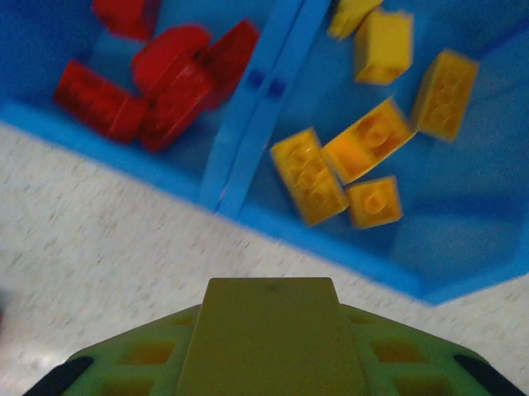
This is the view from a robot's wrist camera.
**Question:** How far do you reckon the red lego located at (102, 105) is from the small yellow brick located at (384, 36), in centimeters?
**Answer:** ~20.3 cm

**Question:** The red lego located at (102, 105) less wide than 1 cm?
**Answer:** No

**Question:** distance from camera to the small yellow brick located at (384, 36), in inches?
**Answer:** ~9.1 in

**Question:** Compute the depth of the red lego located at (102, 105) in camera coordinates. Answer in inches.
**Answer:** ~8.4 in

